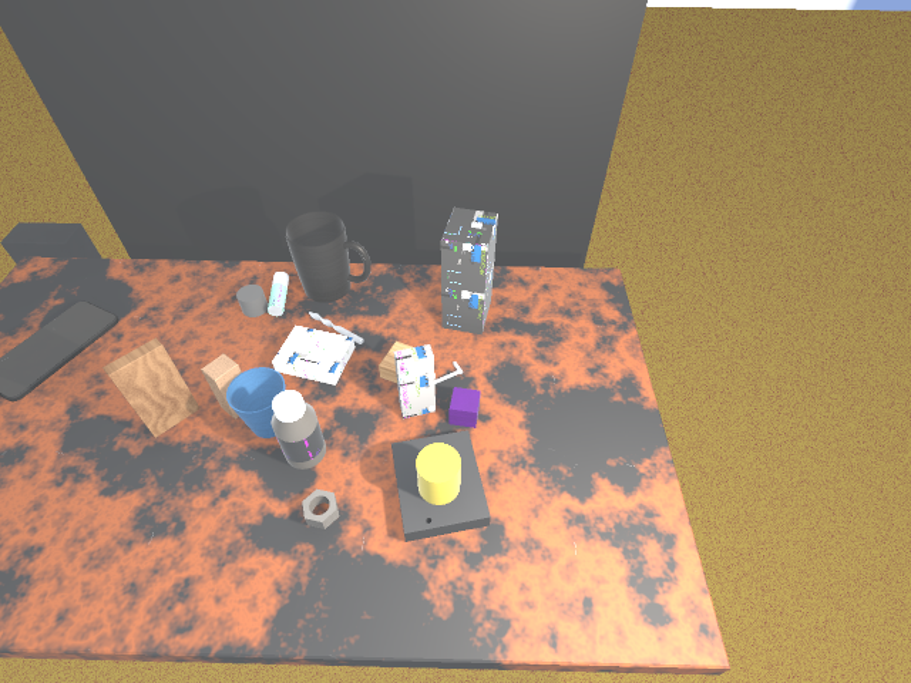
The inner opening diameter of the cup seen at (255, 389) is 0.058 metres.
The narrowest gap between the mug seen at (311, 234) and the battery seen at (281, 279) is 0.021 metres.
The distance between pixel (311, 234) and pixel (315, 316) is 0.118 metres.
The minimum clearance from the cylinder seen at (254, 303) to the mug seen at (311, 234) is 0.051 metres.
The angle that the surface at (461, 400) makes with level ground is 0°.
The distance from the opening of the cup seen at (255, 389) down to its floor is 0.062 metres.
